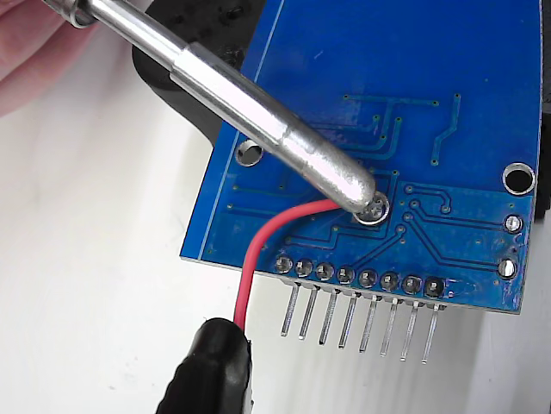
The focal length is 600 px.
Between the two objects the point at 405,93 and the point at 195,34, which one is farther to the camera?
the point at 195,34

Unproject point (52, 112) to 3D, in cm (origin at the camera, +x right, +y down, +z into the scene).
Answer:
(-13.8, -5.6, 31.4)

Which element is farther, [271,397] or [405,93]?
[271,397]

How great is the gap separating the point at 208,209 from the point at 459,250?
0.208 ft

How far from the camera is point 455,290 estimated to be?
0.402 feet

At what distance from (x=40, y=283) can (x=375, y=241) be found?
19.8 cm

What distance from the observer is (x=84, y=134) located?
294 mm

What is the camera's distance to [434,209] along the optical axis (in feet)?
0.428

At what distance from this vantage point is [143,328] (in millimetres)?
235

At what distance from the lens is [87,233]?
26.6 centimetres

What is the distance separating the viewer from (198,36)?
0.602 ft

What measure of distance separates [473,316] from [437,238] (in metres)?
0.073

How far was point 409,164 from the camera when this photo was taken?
13.6 centimetres

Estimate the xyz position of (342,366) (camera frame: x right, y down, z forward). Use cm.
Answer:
(1.7, 5.4, 19.9)

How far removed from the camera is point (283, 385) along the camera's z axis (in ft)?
0.668

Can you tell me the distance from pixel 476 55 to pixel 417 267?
5.8 centimetres

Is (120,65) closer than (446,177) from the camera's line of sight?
No
